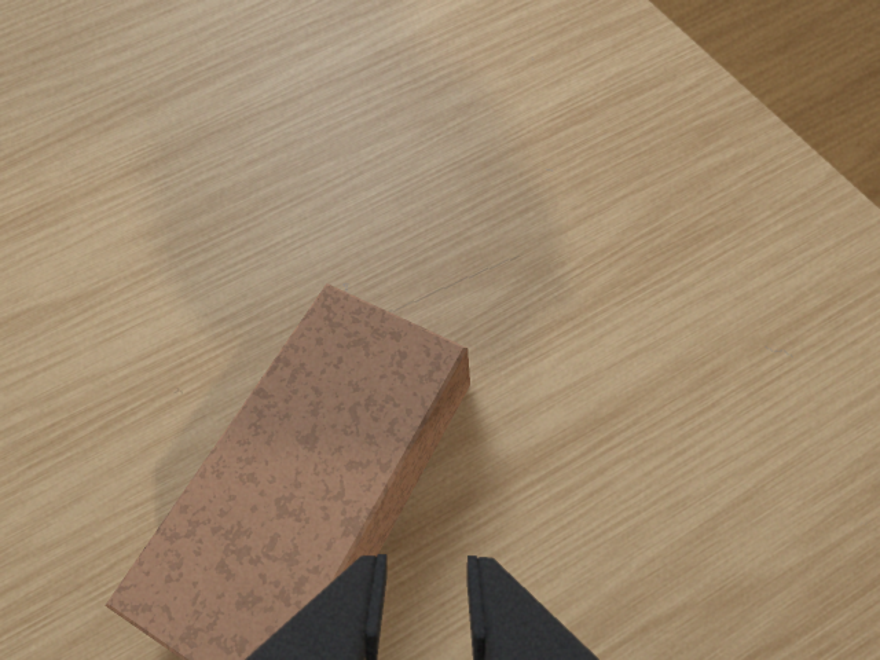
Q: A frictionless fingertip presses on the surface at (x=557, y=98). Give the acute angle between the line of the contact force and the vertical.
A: 0°
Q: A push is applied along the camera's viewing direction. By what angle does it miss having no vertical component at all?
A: 64°
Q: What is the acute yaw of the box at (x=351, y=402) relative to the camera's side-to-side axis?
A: 62°
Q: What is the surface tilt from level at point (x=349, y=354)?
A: 0°
